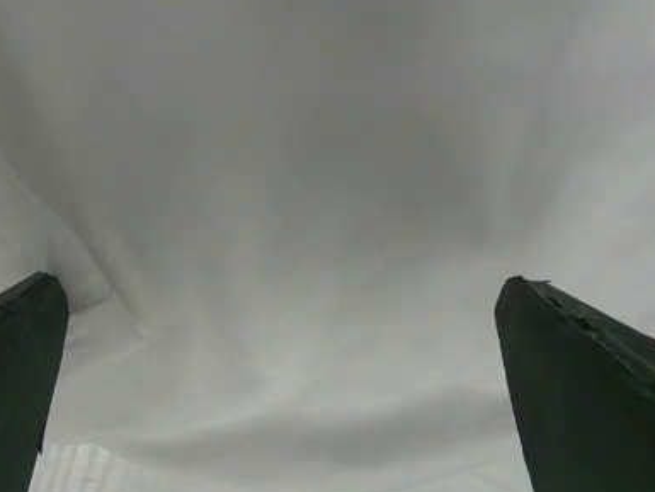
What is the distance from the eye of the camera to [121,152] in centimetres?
14.1

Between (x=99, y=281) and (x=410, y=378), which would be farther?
(x=410, y=378)

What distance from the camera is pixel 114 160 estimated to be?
142mm

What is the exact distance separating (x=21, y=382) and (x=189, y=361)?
5.6cm

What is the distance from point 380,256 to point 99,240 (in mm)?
61

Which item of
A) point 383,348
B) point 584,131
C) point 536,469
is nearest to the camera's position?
point 536,469

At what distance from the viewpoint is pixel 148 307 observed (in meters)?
0.163

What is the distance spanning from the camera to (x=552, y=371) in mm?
122

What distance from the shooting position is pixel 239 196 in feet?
0.494

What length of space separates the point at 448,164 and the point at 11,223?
0.090 metres

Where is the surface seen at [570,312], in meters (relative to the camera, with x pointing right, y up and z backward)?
(0.039, -0.011, -0.121)

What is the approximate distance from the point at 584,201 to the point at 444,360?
0.052 metres

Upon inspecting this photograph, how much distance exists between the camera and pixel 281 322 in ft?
0.561

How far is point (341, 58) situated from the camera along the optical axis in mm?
137

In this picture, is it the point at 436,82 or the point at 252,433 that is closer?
the point at 436,82

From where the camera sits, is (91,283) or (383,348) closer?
(91,283)

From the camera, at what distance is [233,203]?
0.496 ft

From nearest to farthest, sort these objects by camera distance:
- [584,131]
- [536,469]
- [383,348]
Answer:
[536,469]
[584,131]
[383,348]

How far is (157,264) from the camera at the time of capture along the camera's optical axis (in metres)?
0.157

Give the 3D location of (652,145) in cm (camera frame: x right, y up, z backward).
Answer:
(6.9, 2.2, -15.8)

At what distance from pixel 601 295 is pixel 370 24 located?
91 millimetres

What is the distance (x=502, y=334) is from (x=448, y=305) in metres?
0.027

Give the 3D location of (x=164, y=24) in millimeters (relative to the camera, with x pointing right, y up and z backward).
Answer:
(-29, 40, -129)
